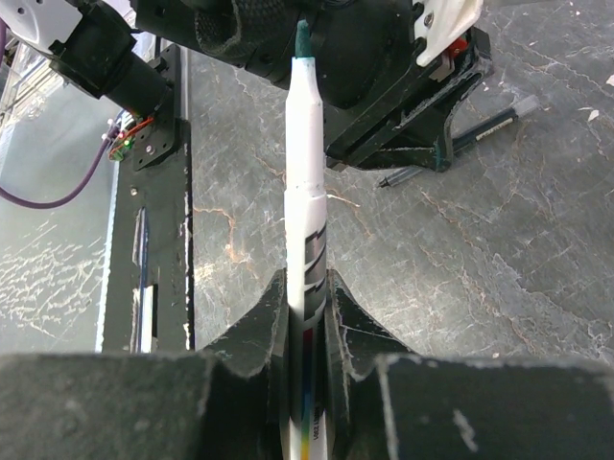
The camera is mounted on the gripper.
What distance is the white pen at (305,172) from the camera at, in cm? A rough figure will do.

About 9cm from the camera.

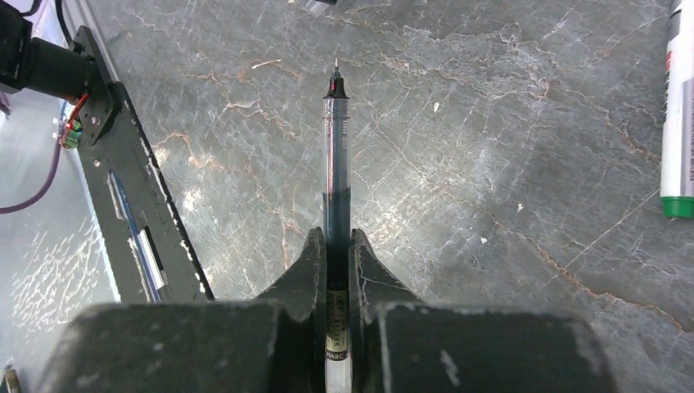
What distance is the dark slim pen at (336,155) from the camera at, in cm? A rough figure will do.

About 12cm from the camera.

